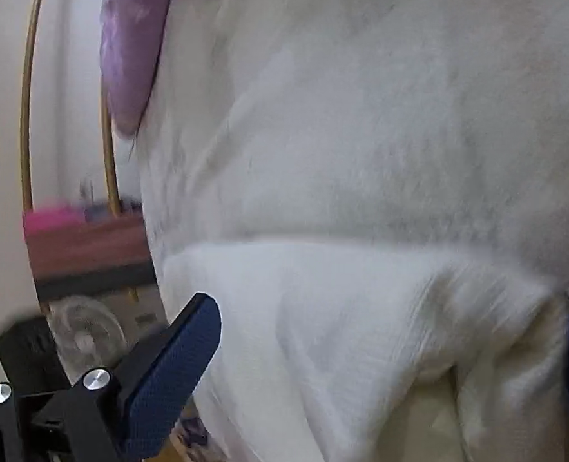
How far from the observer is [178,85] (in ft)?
1.704

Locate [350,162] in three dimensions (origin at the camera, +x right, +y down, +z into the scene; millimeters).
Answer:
(26, -28, 158)

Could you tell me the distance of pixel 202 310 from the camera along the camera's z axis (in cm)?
11.4

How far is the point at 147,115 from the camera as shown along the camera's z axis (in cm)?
88.7

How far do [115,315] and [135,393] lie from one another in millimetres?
1955

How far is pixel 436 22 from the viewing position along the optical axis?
107mm

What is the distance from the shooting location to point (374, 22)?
13.4 cm

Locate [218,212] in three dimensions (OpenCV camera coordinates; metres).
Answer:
(-0.063, -0.016, 0.378)

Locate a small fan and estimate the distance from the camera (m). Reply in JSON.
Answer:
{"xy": [83, 335], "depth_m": 1.716}

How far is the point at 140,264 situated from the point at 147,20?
1.374m

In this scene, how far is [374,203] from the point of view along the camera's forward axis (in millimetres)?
149

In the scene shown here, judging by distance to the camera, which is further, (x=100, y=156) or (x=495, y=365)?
(x=100, y=156)

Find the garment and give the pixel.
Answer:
(376, 346)

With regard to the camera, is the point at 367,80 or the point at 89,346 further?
the point at 89,346

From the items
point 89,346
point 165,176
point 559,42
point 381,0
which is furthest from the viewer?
point 89,346

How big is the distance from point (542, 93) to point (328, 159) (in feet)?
0.336

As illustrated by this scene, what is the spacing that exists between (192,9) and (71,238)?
1550 millimetres

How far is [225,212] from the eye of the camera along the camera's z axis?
0.356 metres

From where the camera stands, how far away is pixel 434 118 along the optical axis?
4.50 inches
